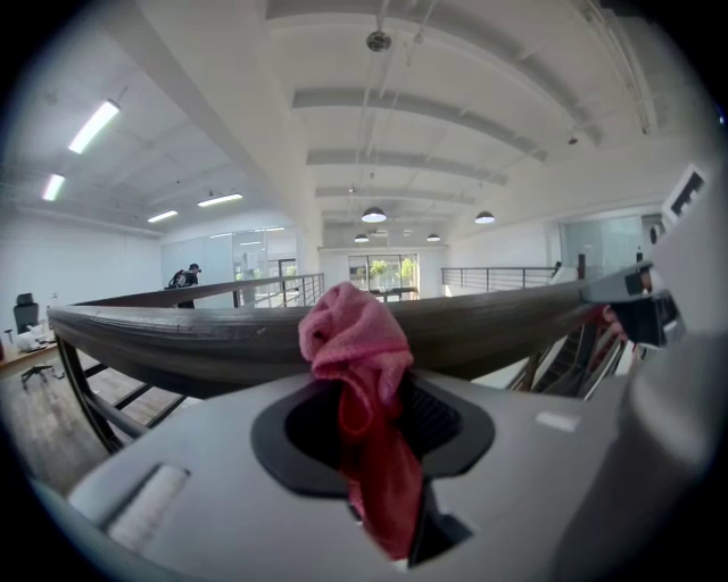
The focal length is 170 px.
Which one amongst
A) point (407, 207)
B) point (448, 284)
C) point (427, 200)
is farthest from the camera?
point (448, 284)

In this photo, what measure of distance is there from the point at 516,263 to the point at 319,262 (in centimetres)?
735.3

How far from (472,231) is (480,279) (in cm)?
181.2

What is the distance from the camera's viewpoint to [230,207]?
12.995ft

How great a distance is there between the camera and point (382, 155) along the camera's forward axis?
3.370 metres

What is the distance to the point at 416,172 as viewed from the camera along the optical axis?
3936 millimetres

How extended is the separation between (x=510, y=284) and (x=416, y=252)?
4.057 m

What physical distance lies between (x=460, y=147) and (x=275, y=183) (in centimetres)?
381.8

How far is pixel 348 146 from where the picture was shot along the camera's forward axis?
3.041 m

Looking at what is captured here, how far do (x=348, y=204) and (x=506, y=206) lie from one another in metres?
5.178

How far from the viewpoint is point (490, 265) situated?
5.060 metres

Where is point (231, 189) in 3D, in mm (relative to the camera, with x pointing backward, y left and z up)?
(-3662, 3737, 2571)

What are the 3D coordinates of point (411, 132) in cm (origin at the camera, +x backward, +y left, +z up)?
(-263.0, -89.6, 292.0)

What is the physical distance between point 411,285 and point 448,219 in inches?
135.88

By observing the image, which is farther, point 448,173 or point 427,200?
point 427,200

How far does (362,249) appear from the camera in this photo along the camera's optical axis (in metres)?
7.197

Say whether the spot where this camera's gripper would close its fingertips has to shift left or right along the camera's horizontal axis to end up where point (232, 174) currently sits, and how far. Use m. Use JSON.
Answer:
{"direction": "left", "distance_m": 3.303}

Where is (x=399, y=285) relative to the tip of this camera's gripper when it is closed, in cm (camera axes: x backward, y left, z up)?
(-775.0, -160.8, -16.7)

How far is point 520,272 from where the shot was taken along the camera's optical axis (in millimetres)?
3980

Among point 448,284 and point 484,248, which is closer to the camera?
point 484,248

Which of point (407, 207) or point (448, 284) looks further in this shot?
point (448, 284)

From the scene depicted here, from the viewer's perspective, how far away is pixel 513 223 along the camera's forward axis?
3979mm

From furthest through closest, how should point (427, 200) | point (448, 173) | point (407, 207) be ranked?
point (407, 207) → point (427, 200) → point (448, 173)

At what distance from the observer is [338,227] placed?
22.691ft

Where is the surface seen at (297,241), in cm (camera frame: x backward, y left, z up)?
(-439.8, 185.9, 108.7)

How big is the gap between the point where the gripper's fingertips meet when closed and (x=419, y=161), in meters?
4.620
